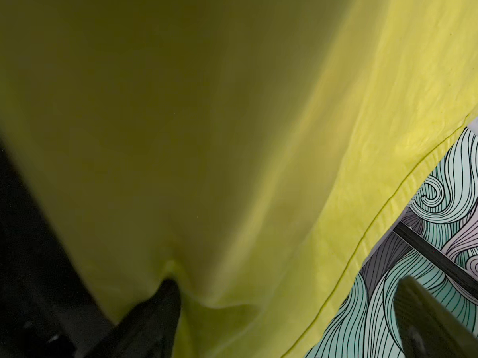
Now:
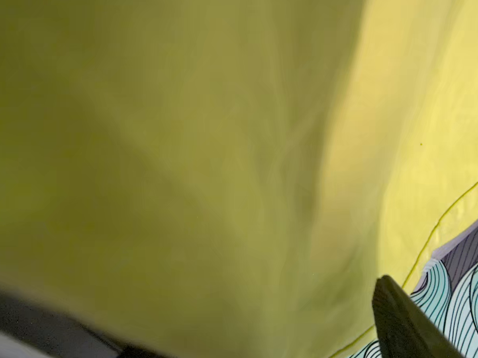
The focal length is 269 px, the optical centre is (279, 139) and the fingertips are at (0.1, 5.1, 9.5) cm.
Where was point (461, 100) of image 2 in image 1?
[372, 134]
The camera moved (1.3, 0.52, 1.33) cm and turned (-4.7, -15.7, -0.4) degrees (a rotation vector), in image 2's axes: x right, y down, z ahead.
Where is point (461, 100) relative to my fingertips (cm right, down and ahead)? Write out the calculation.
Match in image 1: (372, 134)
Lens distortion: small, but non-square pixels can throw off triangulation
Depth ≈ 10.3 cm
Right of the camera = (x - centre x) · depth / focal length = (461 - 279) · 10.3 / 269 = 7.0 cm
Down from the camera = (y - centre y) · depth / focal length = (100 - 139) · 10.3 / 269 = -1.5 cm
Offset = (right, down, depth) - fingertips = (7.0, -1.5, 10.3) - (0.1, 5.1, 9.5) = (6.9, -6.6, 0.8) cm
Is that point where the fingertips would close? no
